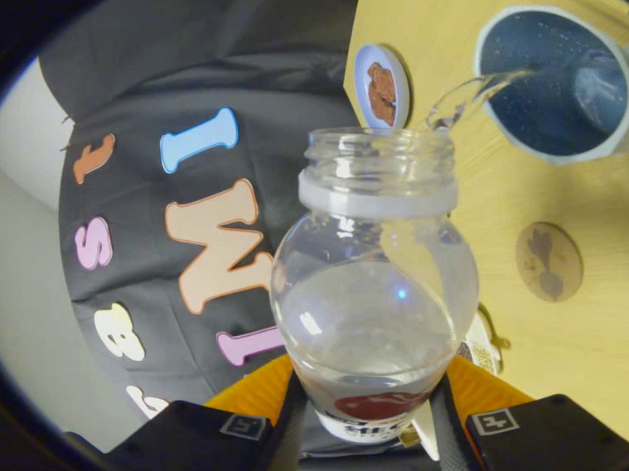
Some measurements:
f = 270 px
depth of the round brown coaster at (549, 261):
18.6 cm.
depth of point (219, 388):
68.3 cm.
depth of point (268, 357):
68.3 cm.
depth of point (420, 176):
5.9 cm.
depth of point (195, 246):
72.6 cm.
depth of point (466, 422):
5.6 cm.
